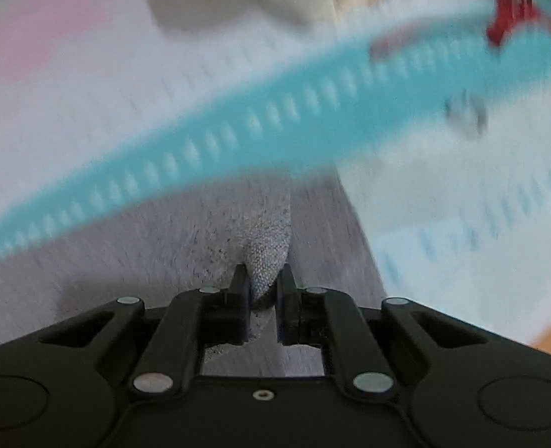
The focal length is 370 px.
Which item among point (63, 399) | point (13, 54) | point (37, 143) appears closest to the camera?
point (63, 399)

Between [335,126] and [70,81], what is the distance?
0.313 metres

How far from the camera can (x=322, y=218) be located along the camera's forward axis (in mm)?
248

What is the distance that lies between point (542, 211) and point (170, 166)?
312mm

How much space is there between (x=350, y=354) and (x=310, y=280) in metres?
0.165

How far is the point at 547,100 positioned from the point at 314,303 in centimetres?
32.7

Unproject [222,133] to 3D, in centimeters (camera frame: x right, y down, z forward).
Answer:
(-4.3, -7.4, 29.6)

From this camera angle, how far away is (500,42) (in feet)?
0.954

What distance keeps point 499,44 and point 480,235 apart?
20.8 cm

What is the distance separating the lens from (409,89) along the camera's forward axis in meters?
0.283

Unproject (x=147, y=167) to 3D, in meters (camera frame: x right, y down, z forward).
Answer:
(-0.112, -0.049, 0.308)

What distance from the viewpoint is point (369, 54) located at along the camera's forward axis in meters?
0.298

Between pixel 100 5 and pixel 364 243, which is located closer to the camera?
pixel 364 243

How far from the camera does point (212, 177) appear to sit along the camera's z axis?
28.4 cm

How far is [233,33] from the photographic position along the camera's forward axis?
0.346m

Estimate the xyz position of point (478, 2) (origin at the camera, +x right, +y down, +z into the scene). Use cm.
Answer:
(22.7, -23.7, 30.9)

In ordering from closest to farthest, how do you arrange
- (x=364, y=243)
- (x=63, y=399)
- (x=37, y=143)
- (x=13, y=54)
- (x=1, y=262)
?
1. (x=63, y=399)
2. (x=364, y=243)
3. (x=1, y=262)
4. (x=37, y=143)
5. (x=13, y=54)

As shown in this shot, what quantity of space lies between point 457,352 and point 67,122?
0.403 metres

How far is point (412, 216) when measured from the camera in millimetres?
249

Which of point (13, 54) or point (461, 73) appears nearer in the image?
point (461, 73)

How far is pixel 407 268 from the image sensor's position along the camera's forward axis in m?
0.237

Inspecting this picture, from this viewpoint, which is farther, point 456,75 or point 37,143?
point 37,143

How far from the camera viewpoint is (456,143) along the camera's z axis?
0.264 meters
